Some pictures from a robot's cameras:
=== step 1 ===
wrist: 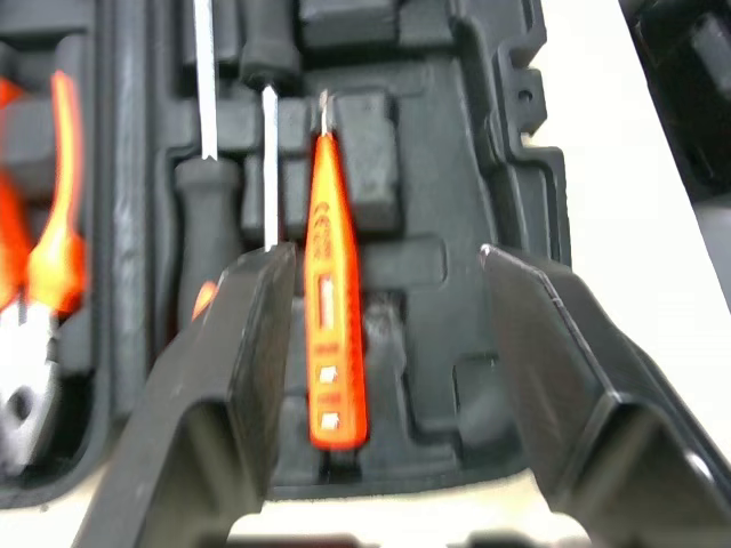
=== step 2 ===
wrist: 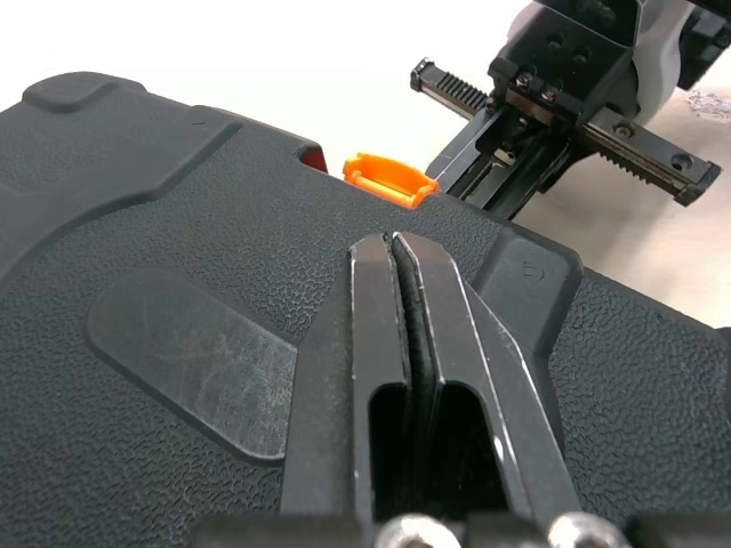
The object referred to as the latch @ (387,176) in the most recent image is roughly 29 mm long.
